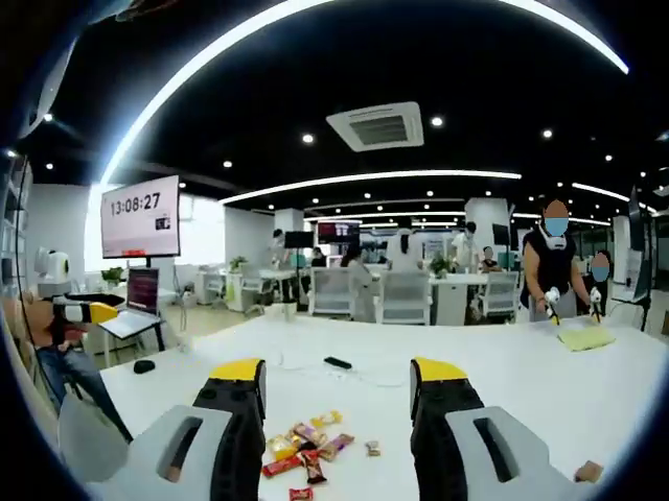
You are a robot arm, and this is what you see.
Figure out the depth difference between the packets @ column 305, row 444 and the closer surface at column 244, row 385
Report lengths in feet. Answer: 0.9 feet
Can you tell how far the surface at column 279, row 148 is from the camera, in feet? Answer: 10.1 feet
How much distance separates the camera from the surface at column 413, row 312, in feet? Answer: 6.3 feet
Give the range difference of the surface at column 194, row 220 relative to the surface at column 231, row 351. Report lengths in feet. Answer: 11.8 feet
